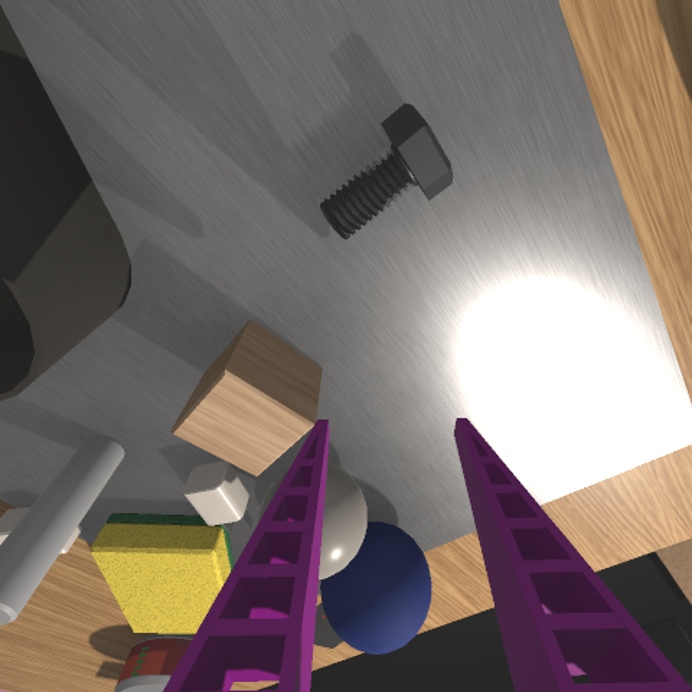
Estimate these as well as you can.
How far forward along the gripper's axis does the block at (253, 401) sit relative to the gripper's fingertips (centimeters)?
1.6 centimeters

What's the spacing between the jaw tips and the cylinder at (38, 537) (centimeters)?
15.7 centimeters

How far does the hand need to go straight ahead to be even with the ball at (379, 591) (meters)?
0.005 meters

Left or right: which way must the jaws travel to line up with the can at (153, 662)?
left

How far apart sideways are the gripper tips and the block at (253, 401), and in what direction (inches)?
2.0 inches left

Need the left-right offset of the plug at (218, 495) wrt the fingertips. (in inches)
3.4 inches left

